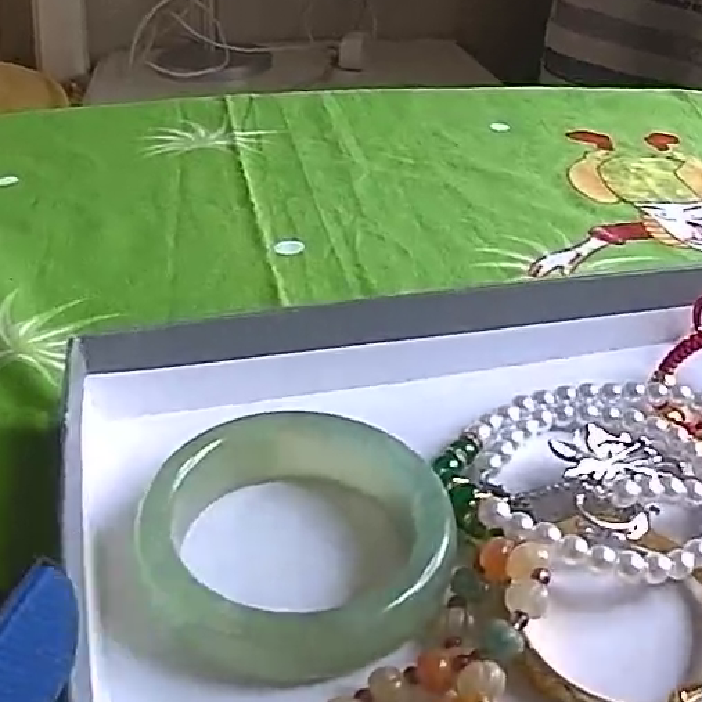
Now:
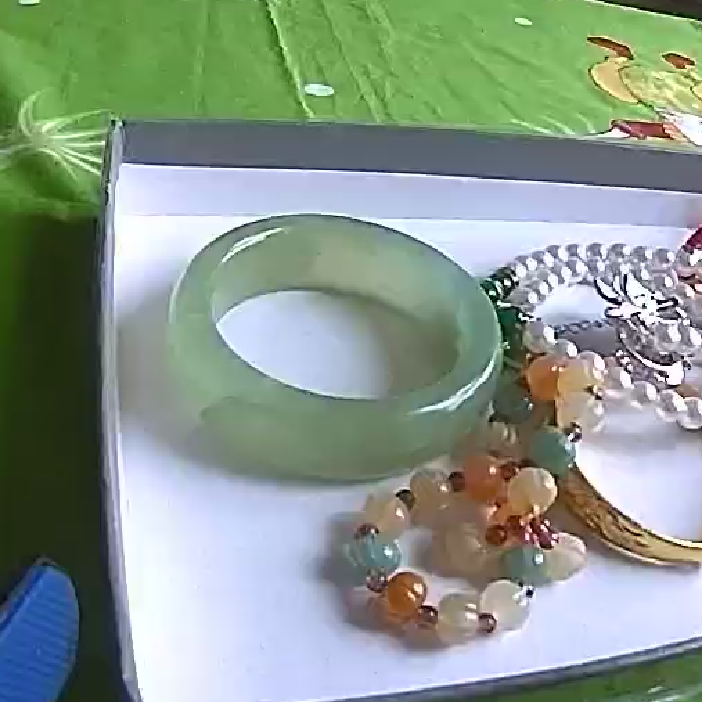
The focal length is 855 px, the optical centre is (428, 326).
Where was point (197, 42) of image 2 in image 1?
[169, 209]
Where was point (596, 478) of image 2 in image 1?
[552, 653]
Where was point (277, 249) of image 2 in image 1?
[236, 452]
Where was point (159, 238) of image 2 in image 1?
[129, 445]
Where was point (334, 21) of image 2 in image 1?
[305, 162]
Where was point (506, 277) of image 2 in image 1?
[468, 442]
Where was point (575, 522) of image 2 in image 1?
[535, 696]
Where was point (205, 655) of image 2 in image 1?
out of view
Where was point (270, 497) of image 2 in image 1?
out of view
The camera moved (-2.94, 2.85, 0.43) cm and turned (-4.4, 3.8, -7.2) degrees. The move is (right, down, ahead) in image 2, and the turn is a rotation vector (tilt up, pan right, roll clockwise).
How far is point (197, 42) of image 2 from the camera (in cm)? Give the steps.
Match in image 1: (169, 209)
Lens distortion: too large to triangulate
Depth ≈ 35.0 cm
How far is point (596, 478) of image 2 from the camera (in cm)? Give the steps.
Match in image 1: (552, 653)
Lens distortion: too large to triangulate
Depth ≈ 19.6 cm
